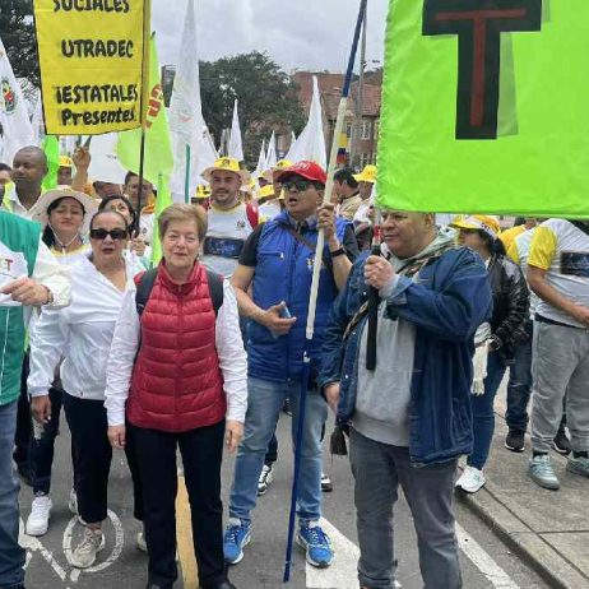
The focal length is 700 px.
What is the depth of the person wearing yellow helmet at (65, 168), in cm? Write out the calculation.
Edge pixels: (65, 155), (64, 185)
Actual size ≈ 35.1 cm
Apparent size = √((65 − 64)² + (185 − 155)²) = 30 px
Depth = focal length × actual size ÷ apparent size = 700 × 35.1 ÷ 30 = 819.0 cm
